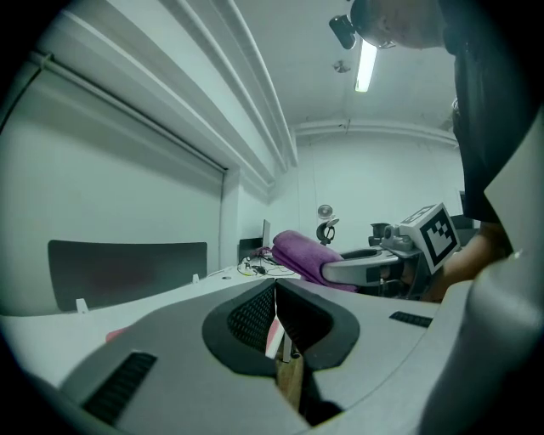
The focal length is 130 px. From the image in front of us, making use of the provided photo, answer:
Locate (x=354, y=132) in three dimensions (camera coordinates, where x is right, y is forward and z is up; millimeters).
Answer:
(1637, 2068, 1725)

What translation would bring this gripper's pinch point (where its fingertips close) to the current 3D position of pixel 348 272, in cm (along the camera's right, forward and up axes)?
(8.5, 2.9, -1.6)

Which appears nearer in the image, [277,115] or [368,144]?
[277,115]

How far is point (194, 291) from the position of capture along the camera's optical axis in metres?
0.541

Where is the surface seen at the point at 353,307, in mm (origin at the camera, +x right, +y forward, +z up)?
(45, 57, -52)

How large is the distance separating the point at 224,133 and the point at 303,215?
1.661 metres

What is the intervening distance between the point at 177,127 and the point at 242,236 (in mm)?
1152

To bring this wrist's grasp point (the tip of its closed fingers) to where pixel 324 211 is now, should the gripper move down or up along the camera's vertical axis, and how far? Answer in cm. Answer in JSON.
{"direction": "up", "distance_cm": 9.4}

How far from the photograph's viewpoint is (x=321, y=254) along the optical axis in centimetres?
17.1

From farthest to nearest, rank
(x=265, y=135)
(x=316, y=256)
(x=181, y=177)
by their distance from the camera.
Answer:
(x=265, y=135) → (x=181, y=177) → (x=316, y=256)

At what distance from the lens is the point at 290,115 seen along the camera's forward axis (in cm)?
193.3

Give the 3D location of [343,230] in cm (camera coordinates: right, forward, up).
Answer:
(115.5, 193.9, -22.6)

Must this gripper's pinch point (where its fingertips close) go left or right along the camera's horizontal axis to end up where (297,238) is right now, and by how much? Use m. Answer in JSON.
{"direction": "right", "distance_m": 0.029}

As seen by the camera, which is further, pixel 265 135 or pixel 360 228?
pixel 360 228

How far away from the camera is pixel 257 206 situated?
1.802 meters

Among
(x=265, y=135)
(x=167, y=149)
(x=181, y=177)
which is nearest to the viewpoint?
(x=167, y=149)

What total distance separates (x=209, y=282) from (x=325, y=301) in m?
0.830

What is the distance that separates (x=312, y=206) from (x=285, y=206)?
47.2 cm

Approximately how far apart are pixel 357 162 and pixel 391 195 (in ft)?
2.802

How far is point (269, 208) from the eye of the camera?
7.523 ft

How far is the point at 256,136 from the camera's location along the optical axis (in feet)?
4.837

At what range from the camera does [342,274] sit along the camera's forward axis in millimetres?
144

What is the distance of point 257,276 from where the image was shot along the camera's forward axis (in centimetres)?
86.6

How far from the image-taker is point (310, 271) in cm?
16.9

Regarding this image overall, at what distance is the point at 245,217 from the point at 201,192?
1.809 ft

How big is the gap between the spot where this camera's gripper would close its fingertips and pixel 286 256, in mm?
73
